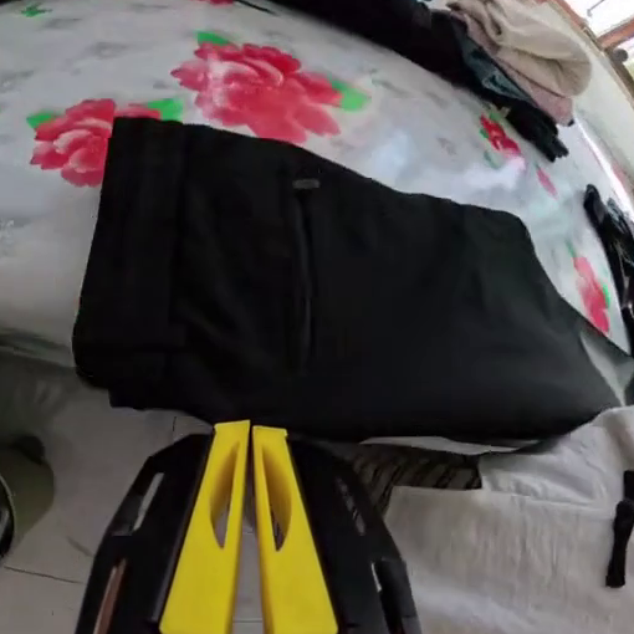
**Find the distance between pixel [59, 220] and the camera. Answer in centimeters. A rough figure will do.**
Estimated at 21 centimeters.

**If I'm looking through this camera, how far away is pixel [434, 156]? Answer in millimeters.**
Close to 453 millimeters.

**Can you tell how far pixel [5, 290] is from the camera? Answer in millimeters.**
Close to 190 millimeters.

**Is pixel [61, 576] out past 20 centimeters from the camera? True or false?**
True

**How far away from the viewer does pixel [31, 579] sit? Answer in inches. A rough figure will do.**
Somewhere near 20 inches.

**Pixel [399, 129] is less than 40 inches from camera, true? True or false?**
True

